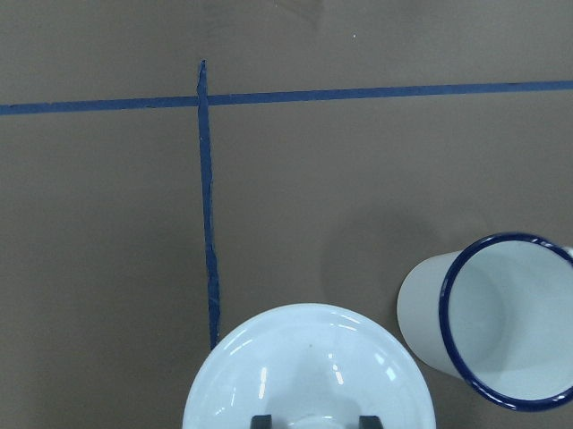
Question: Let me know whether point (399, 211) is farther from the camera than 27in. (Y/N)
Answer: N.

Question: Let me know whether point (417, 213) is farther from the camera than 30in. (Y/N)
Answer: N.

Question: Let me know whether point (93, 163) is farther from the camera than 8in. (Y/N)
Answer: Y.

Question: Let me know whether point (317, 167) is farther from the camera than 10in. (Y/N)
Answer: Y.

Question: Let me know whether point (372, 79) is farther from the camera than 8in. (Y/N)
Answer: Y.

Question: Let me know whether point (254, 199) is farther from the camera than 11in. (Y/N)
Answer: Y.

